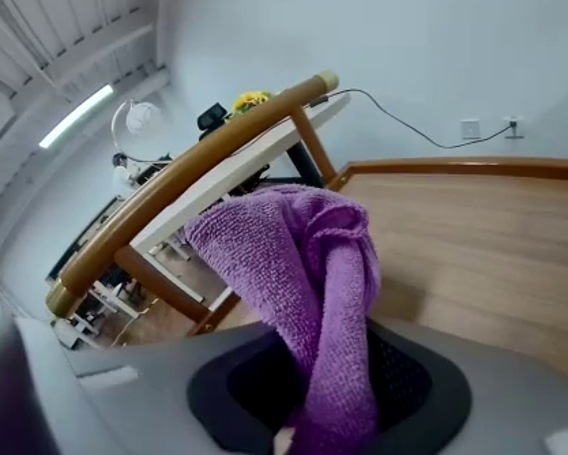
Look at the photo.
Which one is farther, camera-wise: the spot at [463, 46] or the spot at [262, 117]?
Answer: The spot at [463, 46] is more distant.
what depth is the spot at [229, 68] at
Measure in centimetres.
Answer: I'd say 167.1 centimeters.
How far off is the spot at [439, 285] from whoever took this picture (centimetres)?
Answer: Roughly 9.9 centimeters from the viewpoint.
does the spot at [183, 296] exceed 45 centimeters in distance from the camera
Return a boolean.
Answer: False
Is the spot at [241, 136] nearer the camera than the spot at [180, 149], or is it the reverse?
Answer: The spot at [241, 136] is in front.
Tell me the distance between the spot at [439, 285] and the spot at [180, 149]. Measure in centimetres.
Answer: Approximately 453.0 centimeters.
